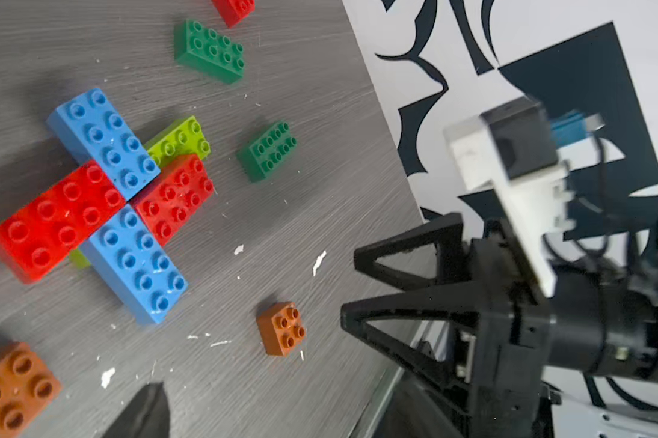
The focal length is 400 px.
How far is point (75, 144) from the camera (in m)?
0.24
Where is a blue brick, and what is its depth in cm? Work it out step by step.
Position in the image: (122, 249)
Edge pixels: (103, 225), (169, 308)
Size in pixels = √((169 - 103)² + (308 - 225)²) = 106 px
Real size ≈ 6.2 cm
Distance from the camera = focal length · real size / size in pixels = 400 · 6.2 / 106 = 23.4 cm
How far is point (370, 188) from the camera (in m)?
0.55
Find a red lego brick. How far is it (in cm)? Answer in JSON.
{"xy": [46, 229], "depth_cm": 21.0}
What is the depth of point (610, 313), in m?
0.20
